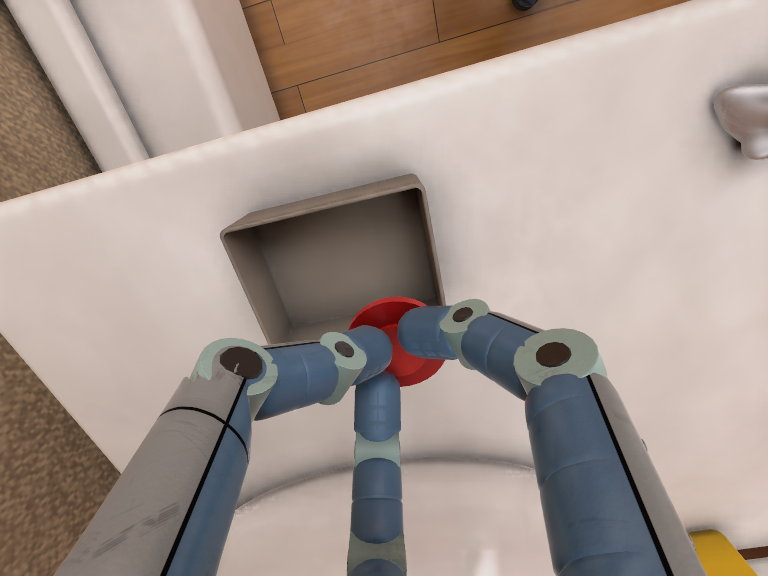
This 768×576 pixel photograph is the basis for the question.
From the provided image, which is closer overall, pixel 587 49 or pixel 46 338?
pixel 587 49

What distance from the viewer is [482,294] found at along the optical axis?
1.000ft

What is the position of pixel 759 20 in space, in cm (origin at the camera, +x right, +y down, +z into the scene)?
(24.1, -17.2, 22.1)

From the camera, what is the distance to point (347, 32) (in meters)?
0.920

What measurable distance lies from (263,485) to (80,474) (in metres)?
0.335

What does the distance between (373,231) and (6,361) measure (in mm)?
553

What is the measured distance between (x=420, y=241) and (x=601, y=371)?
218 millimetres

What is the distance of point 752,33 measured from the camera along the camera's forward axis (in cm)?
22.4

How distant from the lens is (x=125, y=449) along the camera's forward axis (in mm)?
390

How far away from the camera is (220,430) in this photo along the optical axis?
62 mm

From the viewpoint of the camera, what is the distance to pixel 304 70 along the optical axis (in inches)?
37.70

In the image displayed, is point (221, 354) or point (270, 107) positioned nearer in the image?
point (221, 354)

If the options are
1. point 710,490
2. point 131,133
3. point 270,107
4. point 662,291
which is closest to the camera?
point 662,291

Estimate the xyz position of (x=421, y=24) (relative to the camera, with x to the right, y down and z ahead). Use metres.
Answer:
(0.100, -0.700, 0.912)

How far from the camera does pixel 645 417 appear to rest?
0.366m

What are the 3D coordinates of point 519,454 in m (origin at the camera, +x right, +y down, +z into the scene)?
(0.154, 0.189, 0.391)

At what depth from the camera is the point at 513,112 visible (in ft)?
0.799

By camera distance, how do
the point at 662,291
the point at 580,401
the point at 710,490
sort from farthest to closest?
the point at 710,490
the point at 662,291
the point at 580,401

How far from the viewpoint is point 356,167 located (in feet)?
0.852

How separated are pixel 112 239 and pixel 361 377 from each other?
28.7 centimetres

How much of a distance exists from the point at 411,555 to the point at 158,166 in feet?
1.288

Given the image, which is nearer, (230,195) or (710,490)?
(230,195)

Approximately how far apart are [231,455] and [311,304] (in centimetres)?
24.9
